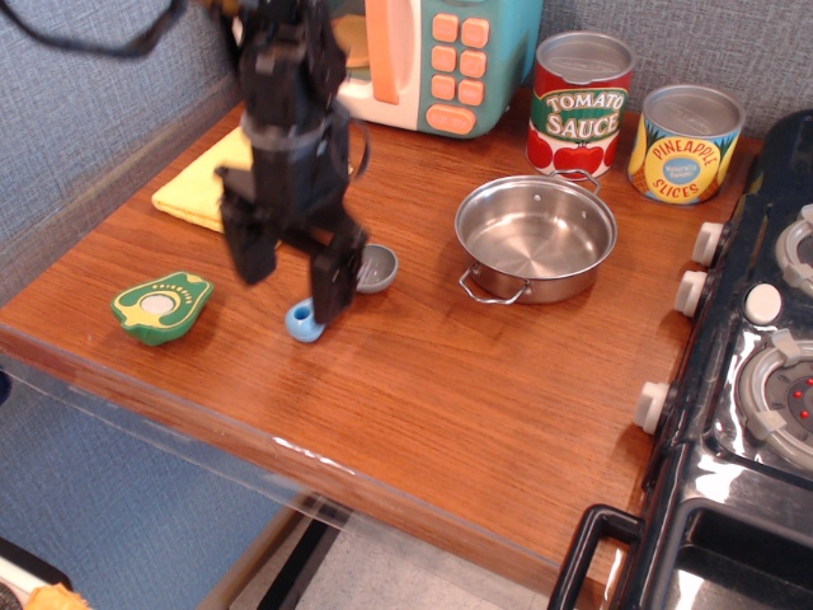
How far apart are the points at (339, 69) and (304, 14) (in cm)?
4.9
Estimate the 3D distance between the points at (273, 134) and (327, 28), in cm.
5.4
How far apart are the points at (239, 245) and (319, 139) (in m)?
0.091
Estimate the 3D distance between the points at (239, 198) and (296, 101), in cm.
8.7
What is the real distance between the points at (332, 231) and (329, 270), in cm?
2.0
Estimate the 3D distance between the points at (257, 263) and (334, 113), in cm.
10.9
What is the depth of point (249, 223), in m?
0.423
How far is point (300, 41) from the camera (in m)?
0.355
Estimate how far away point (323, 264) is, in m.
0.389
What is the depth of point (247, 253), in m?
0.433
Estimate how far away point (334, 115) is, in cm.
37.8
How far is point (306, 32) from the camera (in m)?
0.323
